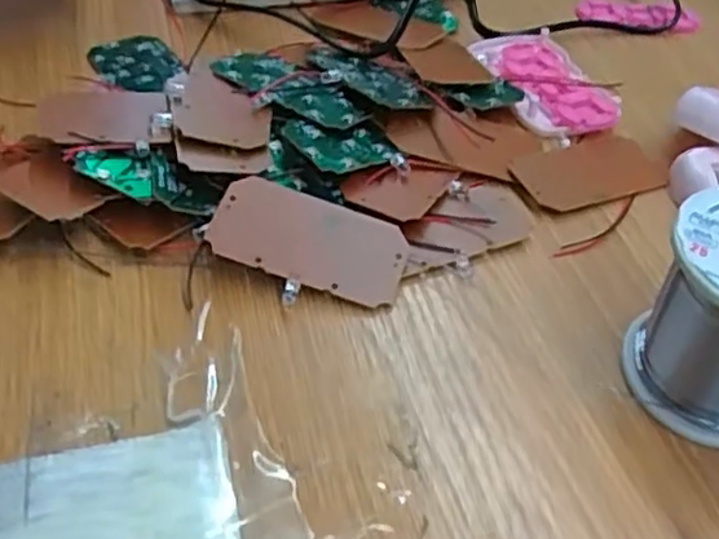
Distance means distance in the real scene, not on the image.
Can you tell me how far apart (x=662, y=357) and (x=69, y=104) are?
263 mm

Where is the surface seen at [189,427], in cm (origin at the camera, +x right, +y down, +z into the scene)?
(-5.3, 5.0, 26.1)

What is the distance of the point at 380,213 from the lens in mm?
327

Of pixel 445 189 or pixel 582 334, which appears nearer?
pixel 582 334

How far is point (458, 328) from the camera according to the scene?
299 millimetres

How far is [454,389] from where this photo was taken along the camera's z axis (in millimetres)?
280

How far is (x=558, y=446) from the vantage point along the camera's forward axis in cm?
26.5

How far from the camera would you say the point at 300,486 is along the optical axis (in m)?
0.252

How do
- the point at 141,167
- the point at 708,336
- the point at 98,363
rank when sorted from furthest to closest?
the point at 141,167 → the point at 98,363 → the point at 708,336

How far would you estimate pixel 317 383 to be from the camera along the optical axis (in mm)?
279

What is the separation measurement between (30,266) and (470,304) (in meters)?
0.169

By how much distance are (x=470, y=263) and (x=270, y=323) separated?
0.272 feet

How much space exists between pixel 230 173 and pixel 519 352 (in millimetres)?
132

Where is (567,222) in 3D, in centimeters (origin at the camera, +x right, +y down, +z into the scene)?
(9.0, -2.0, 34.2)

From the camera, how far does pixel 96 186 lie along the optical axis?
1.037 feet

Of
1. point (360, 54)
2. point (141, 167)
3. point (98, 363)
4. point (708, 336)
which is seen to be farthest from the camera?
point (360, 54)

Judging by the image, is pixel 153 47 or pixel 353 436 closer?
pixel 353 436

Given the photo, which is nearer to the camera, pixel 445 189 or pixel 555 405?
pixel 555 405

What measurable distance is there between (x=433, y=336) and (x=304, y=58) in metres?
0.180

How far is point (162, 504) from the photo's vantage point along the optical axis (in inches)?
9.43

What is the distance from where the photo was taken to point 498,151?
0.358 metres

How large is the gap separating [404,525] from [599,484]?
0.212ft

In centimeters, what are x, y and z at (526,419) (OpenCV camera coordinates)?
(5.7, 5.0, 27.2)
